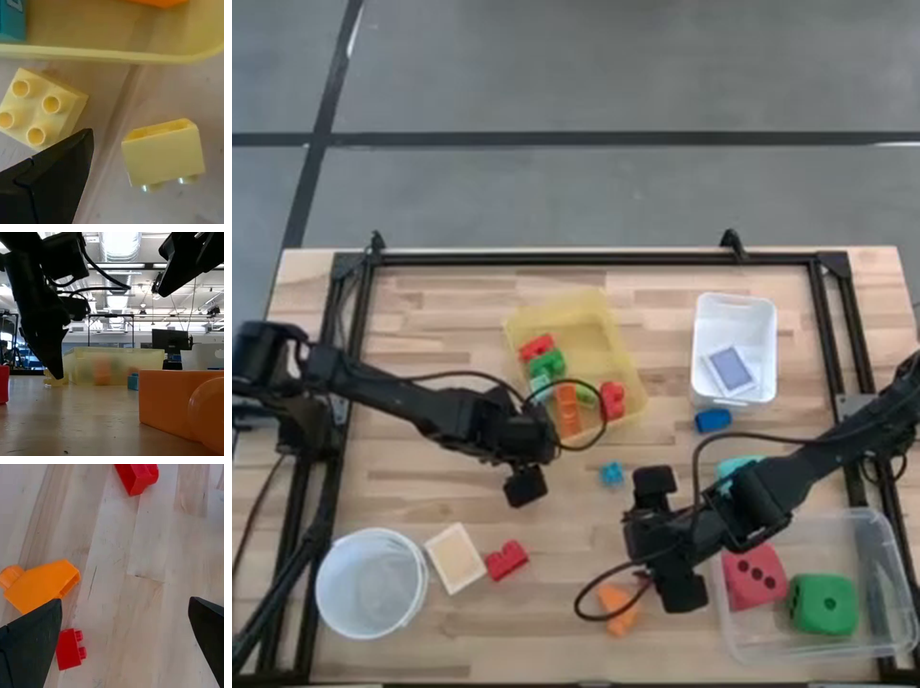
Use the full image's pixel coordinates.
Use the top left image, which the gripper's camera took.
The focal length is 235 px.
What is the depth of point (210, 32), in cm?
12.5
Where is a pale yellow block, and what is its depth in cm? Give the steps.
Position in the image: (163, 153)
Opposite edges: (125, 163), (201, 147)
Size in pixels = √((201 - 125)² + (163 - 147)²) = 78 px
Actual size ≈ 3.2 cm
Distance = focal length × actual size / size in pixels = 235 × 3.2 / 78 = 9.6 cm
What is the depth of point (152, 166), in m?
0.095
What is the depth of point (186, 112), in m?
0.126
